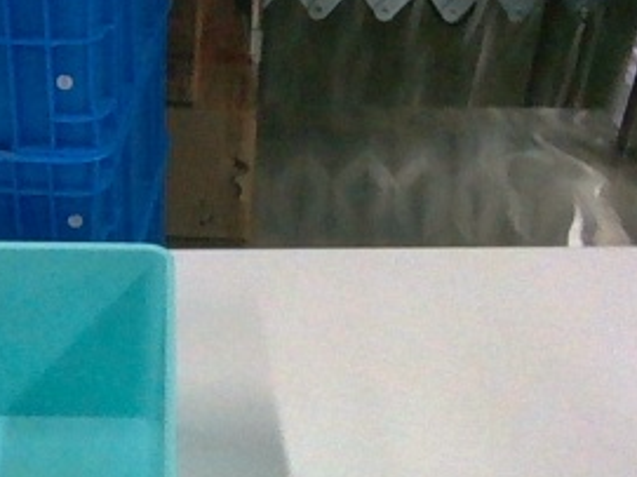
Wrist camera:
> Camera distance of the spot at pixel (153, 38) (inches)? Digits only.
31.6
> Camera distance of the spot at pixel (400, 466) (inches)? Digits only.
18.6
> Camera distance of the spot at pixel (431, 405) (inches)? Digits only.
20.4
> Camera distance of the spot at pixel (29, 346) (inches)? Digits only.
17.4
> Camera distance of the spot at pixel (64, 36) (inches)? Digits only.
23.5
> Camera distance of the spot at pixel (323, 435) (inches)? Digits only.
19.1
